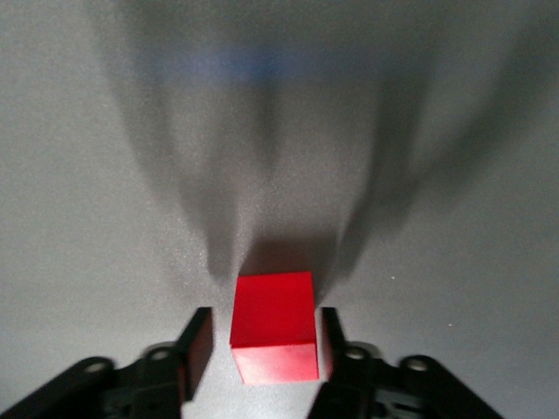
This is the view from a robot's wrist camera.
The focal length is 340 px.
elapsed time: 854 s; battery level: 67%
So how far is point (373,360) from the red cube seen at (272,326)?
The distance is about 4.3 cm.
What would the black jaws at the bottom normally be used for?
Gripping and holding objects
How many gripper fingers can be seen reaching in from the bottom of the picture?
Two fingers
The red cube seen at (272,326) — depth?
The red cube seen at (272,326) sits about 13.7 cm away.
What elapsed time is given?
The elapsed time given is 854 s.
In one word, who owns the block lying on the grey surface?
Unknown
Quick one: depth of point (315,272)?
Estimated at 15.8 cm.
